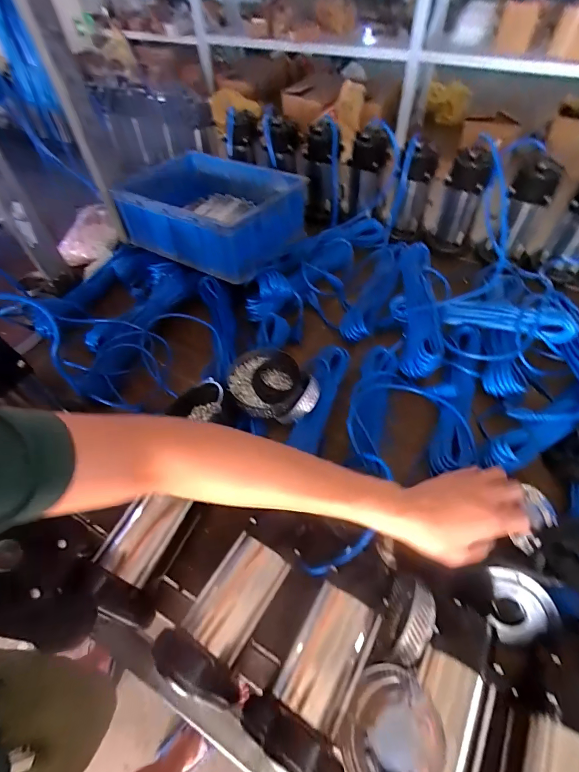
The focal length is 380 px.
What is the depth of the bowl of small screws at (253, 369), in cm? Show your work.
Endpoints: (226, 382), (302, 382)
Actual span ≈ 14.1 cm
Span in pixels = 302 - 226 = 76 px
Depth = focal length * actual span / span in pixels = 380 * 14.1 / 76 = 70.5 cm
